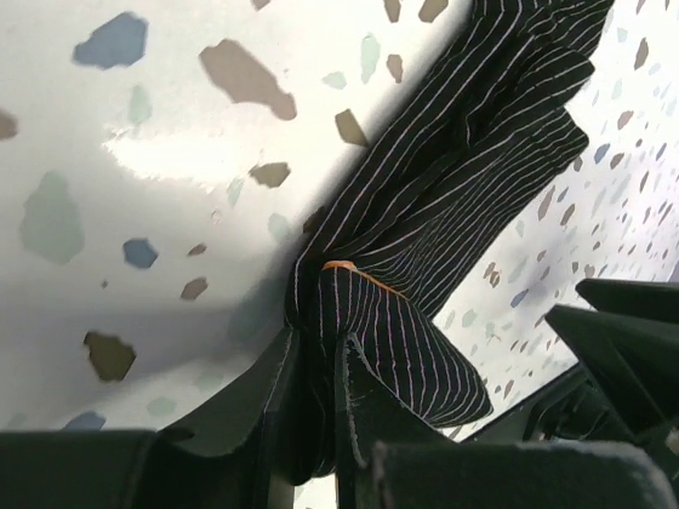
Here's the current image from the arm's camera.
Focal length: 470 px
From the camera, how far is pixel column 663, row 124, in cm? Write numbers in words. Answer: thirty-four centimetres
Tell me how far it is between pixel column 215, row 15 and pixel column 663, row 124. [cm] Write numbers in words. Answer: thirty-six centimetres
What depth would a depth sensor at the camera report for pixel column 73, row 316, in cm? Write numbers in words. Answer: twelve centimetres
